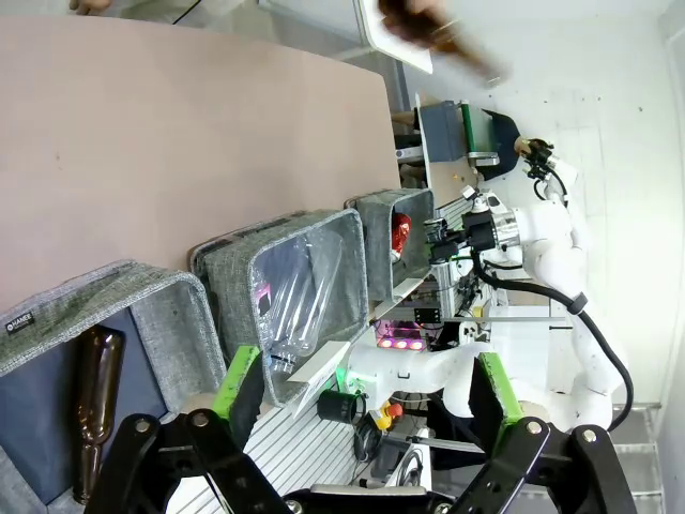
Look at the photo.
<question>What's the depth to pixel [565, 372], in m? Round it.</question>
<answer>I'd say 2.93 m.</answer>
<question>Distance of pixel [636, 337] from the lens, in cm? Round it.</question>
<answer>258 cm from the camera.</answer>
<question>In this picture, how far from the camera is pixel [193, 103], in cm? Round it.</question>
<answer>About 47 cm from the camera.</answer>
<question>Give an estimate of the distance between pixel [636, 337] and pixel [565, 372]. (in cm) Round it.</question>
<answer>They're about 71 cm apart.</answer>
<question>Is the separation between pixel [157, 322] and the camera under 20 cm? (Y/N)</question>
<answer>N</answer>
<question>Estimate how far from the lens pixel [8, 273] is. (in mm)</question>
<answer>The depth is 276 mm.</answer>
